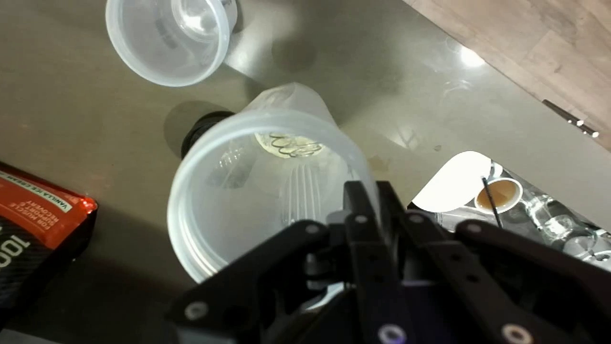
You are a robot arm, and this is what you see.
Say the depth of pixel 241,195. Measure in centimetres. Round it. 21 cm
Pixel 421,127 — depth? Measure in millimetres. 465 mm
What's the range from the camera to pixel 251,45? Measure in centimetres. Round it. 41 cm
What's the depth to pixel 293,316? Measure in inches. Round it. 4 in
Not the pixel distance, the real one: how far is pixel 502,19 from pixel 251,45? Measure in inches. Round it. 48 in
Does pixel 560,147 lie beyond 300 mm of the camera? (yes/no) yes
